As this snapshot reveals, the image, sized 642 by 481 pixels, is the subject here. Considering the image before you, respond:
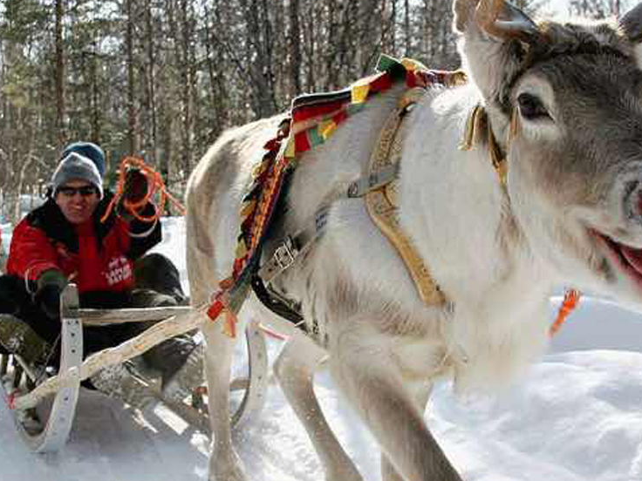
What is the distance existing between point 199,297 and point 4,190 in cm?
2692

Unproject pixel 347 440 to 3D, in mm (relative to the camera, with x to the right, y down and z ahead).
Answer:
(144, 1080, 4417)

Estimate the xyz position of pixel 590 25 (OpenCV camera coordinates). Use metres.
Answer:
(0.73, -0.59, 2.23)

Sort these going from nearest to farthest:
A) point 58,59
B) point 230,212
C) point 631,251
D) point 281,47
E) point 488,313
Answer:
point 631,251, point 488,313, point 230,212, point 281,47, point 58,59

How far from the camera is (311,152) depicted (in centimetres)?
323

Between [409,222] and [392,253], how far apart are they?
0.11m

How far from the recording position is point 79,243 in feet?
17.8

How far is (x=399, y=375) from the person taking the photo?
104 inches

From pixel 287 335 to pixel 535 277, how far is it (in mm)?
1650

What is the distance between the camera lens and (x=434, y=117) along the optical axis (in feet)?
8.84

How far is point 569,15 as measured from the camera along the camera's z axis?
8.23 ft

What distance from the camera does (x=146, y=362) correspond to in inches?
190

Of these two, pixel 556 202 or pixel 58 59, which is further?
pixel 58 59

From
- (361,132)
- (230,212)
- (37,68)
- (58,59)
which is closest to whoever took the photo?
(361,132)

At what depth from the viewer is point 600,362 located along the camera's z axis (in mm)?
4749

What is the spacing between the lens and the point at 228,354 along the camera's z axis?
4.36 meters

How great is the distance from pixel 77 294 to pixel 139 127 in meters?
25.5

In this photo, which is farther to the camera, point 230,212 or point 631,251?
point 230,212

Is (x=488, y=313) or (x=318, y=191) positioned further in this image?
(x=318, y=191)

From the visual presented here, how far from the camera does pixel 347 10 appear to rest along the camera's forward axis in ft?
34.7

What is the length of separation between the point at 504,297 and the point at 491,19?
816 millimetres

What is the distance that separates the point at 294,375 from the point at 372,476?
0.62 metres

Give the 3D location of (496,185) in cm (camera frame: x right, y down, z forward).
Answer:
(50, -16, 231)
